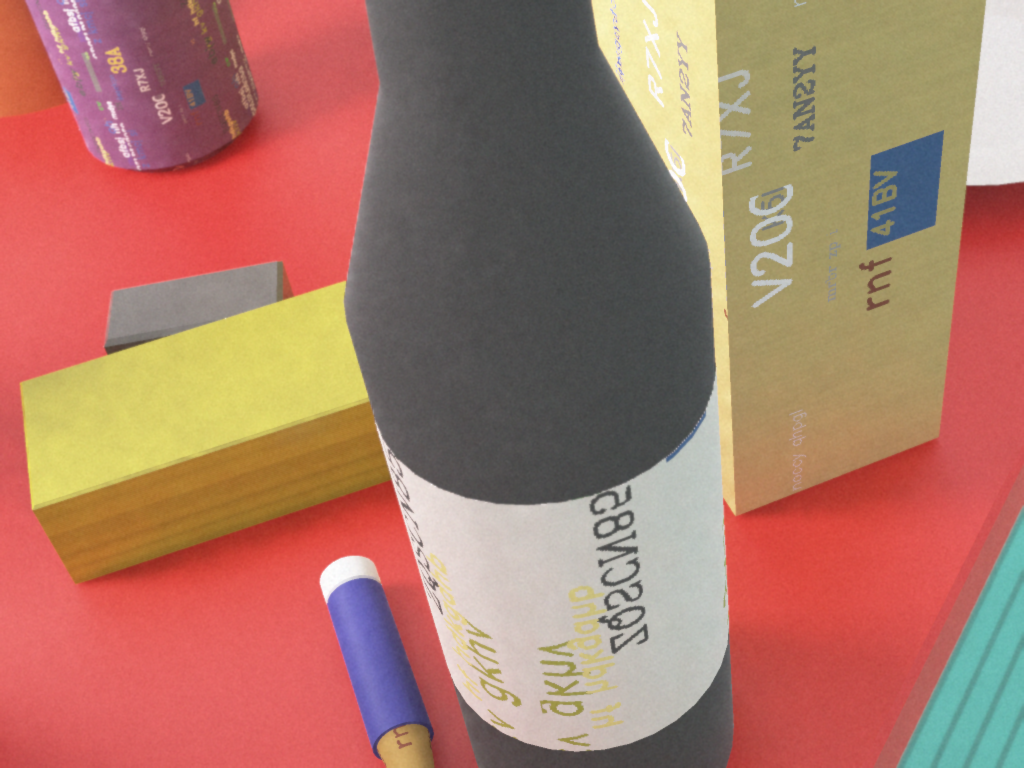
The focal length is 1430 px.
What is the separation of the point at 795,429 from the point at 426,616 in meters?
0.103

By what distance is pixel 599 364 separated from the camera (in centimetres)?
21.1

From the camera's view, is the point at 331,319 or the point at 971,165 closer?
the point at 331,319

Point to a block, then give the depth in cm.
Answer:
(200, 434), 36.8 cm

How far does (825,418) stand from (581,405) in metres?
0.155

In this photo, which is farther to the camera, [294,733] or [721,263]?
[294,733]

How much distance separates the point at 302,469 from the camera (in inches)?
14.89

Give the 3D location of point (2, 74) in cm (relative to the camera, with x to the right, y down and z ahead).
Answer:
(-19.3, -11.7, 54.1)

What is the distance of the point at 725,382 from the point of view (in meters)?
0.335

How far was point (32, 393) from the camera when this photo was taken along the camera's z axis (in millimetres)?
389

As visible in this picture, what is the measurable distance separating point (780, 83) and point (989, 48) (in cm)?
24.4

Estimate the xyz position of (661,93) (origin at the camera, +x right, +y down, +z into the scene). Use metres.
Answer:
(0.032, -0.063, 0.308)

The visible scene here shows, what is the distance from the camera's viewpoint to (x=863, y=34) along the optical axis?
0.280 m

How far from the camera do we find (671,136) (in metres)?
0.311

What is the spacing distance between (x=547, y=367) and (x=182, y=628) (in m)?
0.192

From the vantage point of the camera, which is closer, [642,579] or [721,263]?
[642,579]

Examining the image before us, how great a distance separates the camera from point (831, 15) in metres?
0.274

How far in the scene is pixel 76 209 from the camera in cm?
50.4
